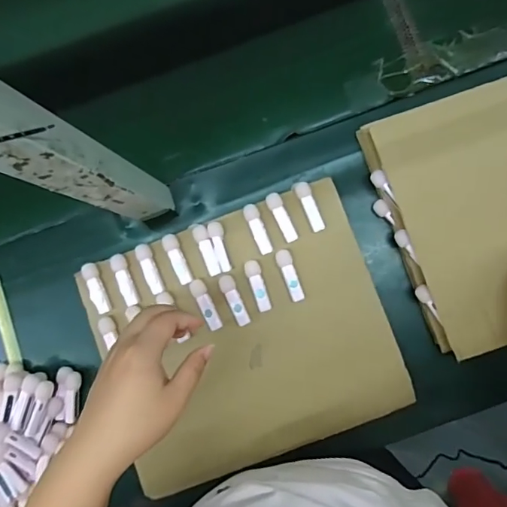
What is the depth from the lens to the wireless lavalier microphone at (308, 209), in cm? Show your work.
Edge pixels: (298, 182), (321, 230)
Actual size parallel to the image plane ≈ 6.6 cm
Apparent size = sqrt((321 - 298)^2 + (230 - 182)^2) = 53 px
Focal length ≈ 460 px
Distance from the camera = focal length * actual size / apparent size = 460 * 6.6 / 53 = 57.3 cm
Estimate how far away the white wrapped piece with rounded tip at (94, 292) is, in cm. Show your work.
Edge pixels: (86, 263), (105, 314)
Actual size parallel to the image plane ≈ 6.7 cm
Apparent size = sqrt((105 - 86)^2 + (314 - 263)^2) = 54 px
Distance from the camera = focal length * actual size / apparent size = 460 * 6.7 / 54 = 57.1 cm
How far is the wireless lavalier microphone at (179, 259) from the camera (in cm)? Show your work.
Edge pixels: (166, 234), (188, 283)
Actual size parallel to the image plane ≈ 6.7 cm
Apparent size = sqrt((188 - 166)^2 + (283 - 234)^2) = 54 px
Distance from the camera = focal length * actual size / apparent size = 460 * 6.7 / 54 = 57.1 cm
